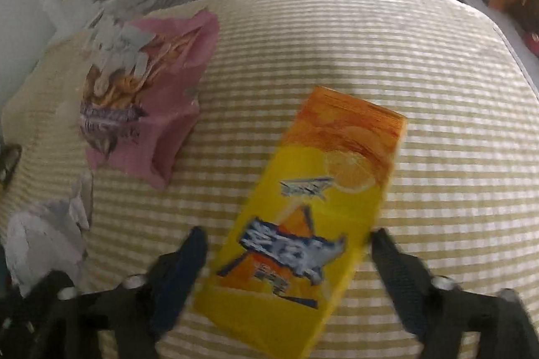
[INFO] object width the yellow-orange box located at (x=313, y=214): 2.3 in
